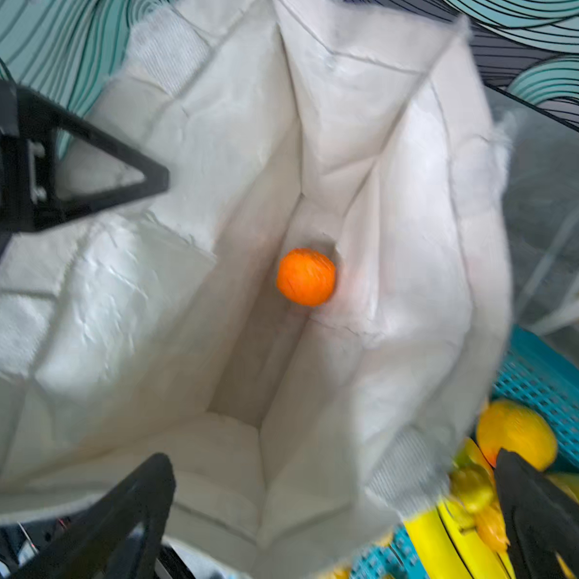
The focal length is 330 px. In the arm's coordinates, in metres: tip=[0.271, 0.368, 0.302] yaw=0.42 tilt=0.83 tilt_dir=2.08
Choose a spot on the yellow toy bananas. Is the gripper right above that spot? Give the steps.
Yellow toy bananas: pixel (437, 546)
Going straight down, the gripper lands at: (343, 441)
Error right in the image ≈ 0.076 m
Error up in the image ≈ -0.088 m
Image right, in the arm's axes = (cos(yaw), sin(yaw)) = (cos(0.42), sin(0.42)) = (0.913, 0.408)
Image up, in the arm's axes = (-sin(yaw), cos(yaw)) = (-0.408, 0.913)
Move = error right × image right + error up × image up = 0.076 × (0.913, 0.408) + (-0.088) × (-0.408, 0.913) = (0.105, -0.049) m
Goal = tip + move = (0.271, 0.368) + (0.105, -0.049) = (0.376, 0.319) m
Length of the move = √(0.105² + (-0.049)²) = 0.116 m
Lined up (within 0.02 m)? 0.116 ≥ 0.02, so no
